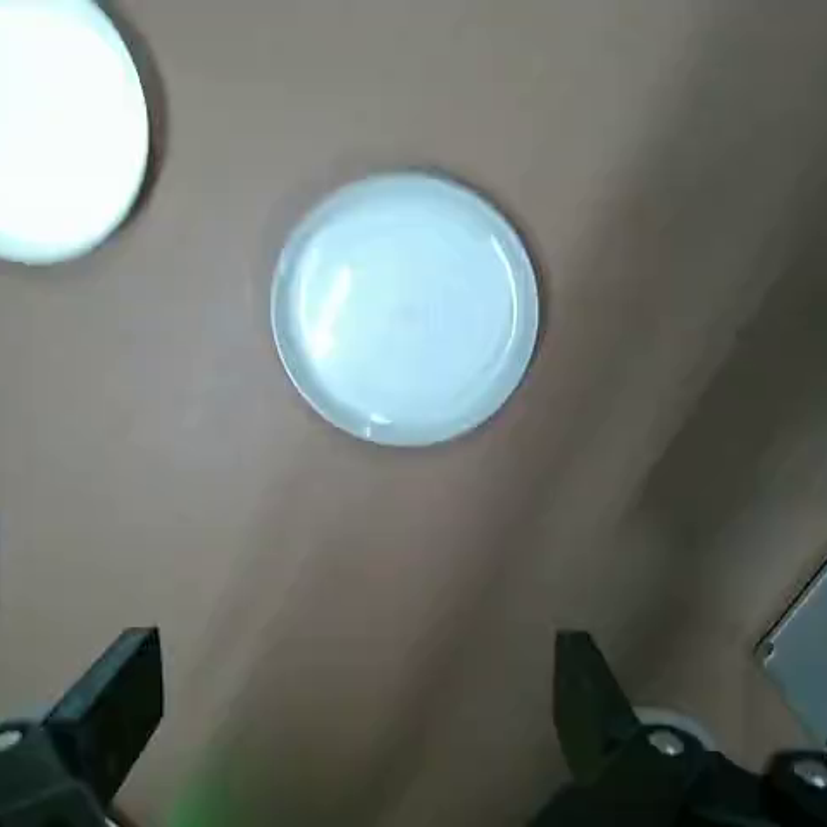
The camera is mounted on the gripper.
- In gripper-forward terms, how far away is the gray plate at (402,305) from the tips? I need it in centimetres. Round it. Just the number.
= 33
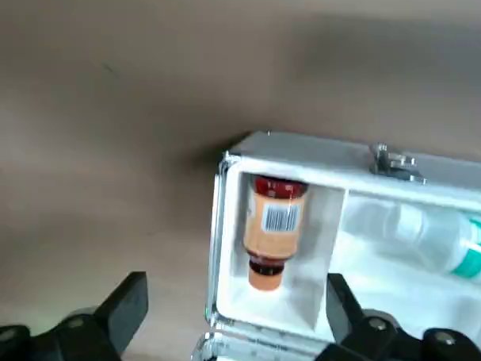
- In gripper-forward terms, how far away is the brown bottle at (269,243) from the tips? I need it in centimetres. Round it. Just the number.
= 8
